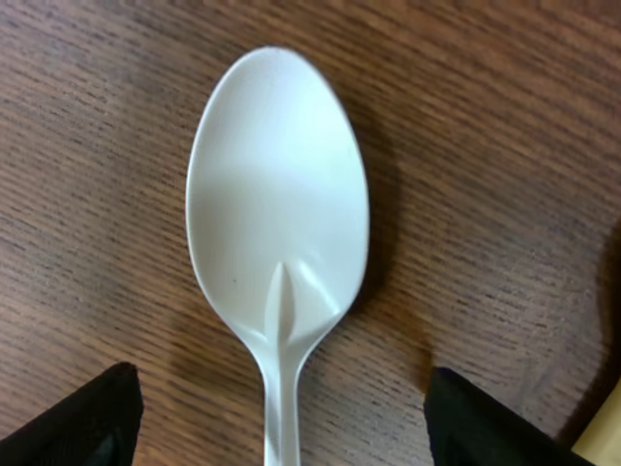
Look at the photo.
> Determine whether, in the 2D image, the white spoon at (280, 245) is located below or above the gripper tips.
above
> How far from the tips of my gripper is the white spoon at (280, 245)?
about 0.034 m
